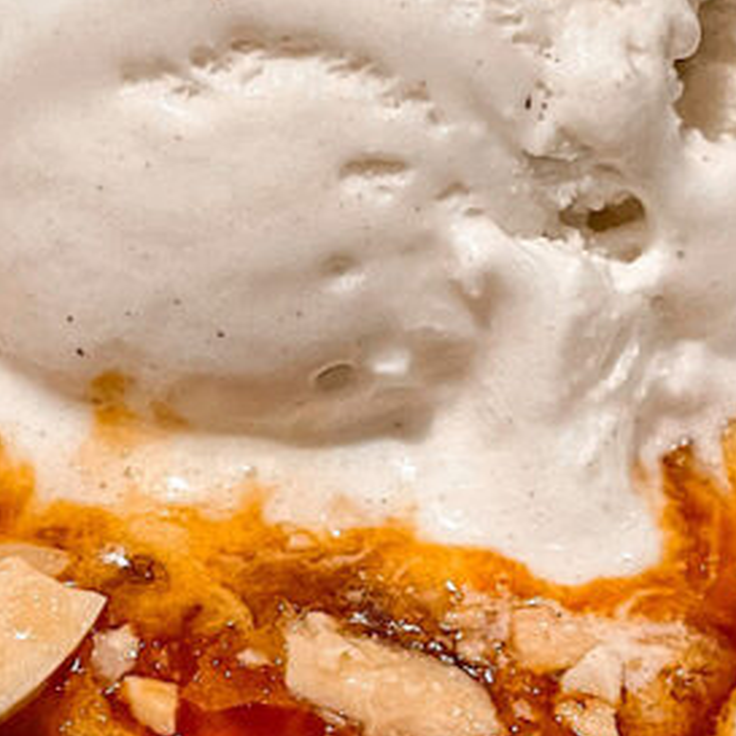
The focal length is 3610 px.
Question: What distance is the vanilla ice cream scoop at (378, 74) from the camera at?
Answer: about 21.6 cm

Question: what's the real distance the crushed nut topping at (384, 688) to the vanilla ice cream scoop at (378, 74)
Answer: about 3.7 cm

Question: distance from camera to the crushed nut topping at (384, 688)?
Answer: about 20.8 cm

